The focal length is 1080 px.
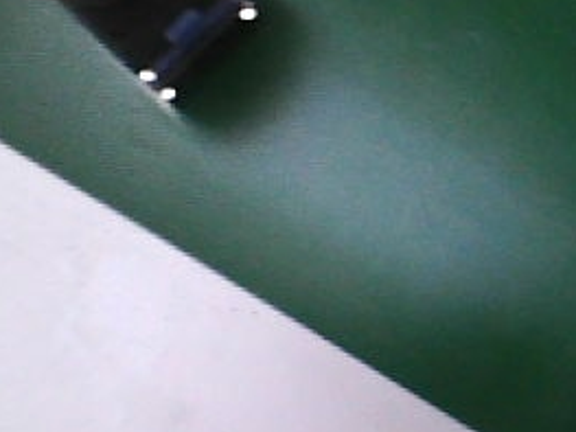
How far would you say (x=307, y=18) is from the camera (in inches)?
9.92

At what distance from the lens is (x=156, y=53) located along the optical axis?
8.91 inches

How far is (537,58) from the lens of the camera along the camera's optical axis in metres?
0.24

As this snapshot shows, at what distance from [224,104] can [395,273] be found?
0.182 feet

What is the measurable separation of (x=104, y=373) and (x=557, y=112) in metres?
0.16

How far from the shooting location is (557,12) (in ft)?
0.80

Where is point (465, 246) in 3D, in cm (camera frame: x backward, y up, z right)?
(-24.1, -0.7, 4.0)

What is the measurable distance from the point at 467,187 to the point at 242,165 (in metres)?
0.05

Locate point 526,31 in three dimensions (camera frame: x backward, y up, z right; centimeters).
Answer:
(-24.4, 4.2, 5.5)

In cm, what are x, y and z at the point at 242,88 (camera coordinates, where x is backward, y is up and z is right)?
(-25.2, 2.9, -1.0)

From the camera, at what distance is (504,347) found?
23.7 cm

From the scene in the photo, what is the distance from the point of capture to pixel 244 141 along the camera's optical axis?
0.25 meters

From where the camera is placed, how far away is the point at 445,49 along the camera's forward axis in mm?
247

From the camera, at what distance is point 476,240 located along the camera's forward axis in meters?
0.24

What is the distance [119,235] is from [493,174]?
0.419 feet

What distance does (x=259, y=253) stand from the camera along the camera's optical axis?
24.8 cm
